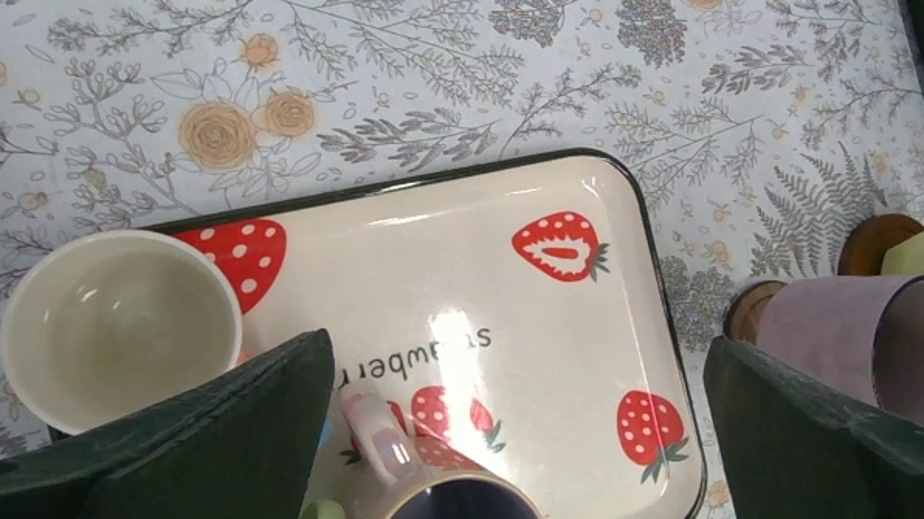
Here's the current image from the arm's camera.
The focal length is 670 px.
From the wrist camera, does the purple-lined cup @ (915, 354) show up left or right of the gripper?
The purple-lined cup @ (915, 354)? right.
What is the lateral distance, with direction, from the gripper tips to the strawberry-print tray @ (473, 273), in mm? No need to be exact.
About 32mm to the left, I think.
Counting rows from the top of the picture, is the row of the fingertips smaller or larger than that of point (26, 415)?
The row number is smaller for the fingertips.
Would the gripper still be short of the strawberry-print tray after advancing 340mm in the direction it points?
No
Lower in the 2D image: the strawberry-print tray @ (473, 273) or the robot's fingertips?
In the 2D image, the robot's fingertips appear lower than the strawberry-print tray @ (473, 273).
